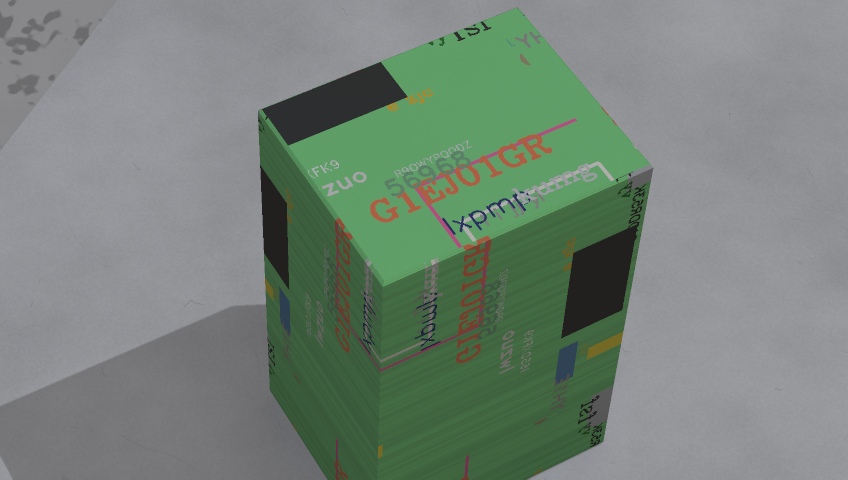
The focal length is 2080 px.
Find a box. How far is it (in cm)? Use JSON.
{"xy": [449, 259], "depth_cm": 47.6}
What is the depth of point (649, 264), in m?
0.629
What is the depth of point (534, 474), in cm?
57.9
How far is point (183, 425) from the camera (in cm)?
58.7
